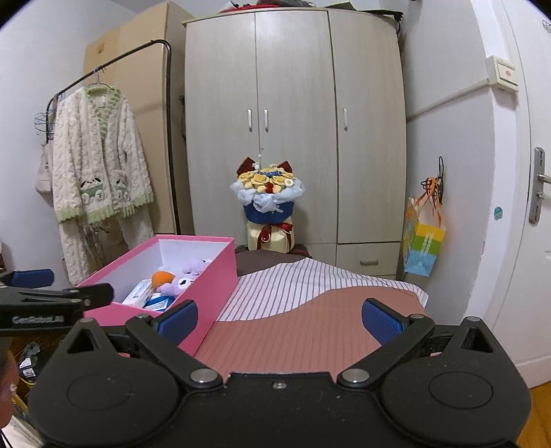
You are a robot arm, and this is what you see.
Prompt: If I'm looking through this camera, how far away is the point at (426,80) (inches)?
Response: 31.6

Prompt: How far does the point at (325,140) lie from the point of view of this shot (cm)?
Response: 109.6

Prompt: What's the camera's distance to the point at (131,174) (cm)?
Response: 112.7

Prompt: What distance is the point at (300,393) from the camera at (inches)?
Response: 2.0

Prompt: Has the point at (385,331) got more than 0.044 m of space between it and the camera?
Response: Yep.

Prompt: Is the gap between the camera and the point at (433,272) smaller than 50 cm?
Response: Nope.

